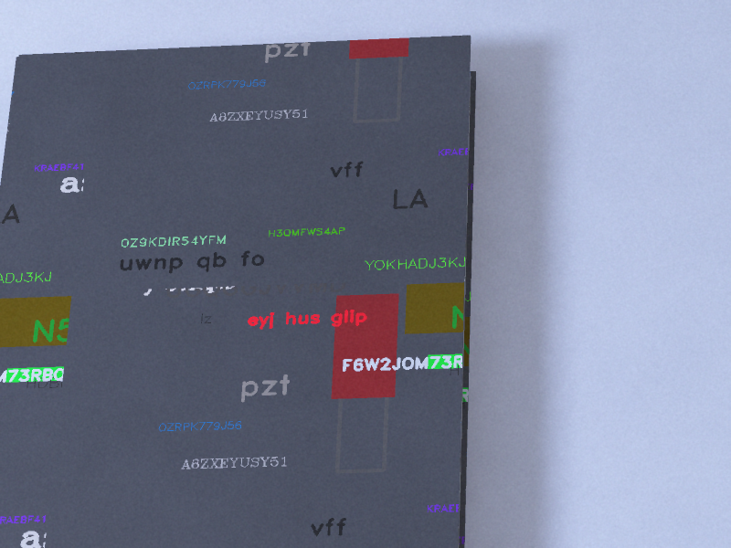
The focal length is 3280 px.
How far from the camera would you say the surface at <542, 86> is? That's 0.987 metres.
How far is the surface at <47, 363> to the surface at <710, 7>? Looks like 0.232 metres.
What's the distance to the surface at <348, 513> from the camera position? Approximately 0.889 metres.
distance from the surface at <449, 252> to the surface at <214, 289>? Straight line: 0.068 metres.
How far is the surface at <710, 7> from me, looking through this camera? 0.997 metres, roughly.
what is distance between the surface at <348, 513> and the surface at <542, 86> 0.167 metres
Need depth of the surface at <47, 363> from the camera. Around 0.928 metres.
